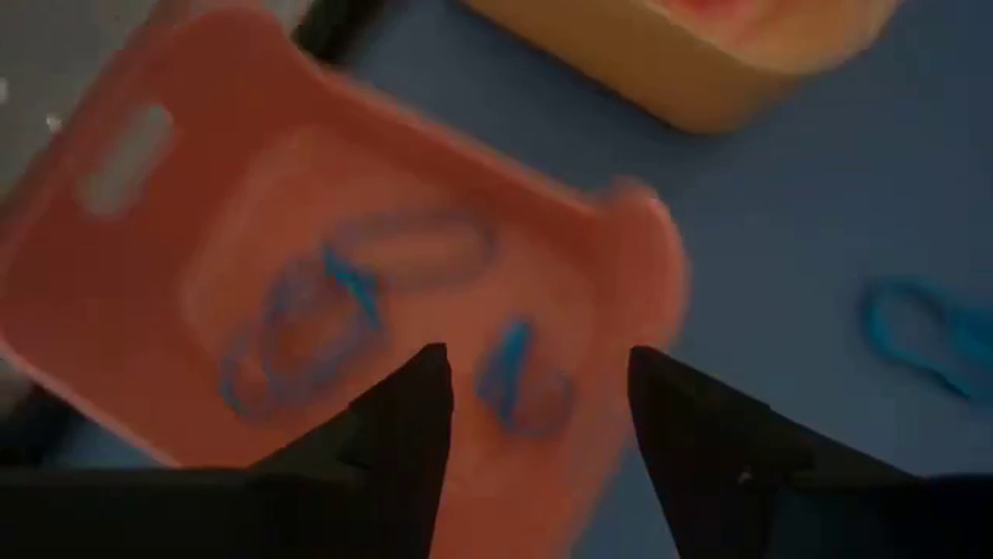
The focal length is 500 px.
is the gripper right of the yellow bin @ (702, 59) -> no
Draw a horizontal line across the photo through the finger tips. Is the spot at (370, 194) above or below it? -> above
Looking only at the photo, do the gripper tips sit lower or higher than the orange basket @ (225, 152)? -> lower
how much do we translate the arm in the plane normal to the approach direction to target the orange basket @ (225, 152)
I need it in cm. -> left by 13.2 and up by 3.5
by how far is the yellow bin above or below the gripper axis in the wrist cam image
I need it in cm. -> up by 7.0
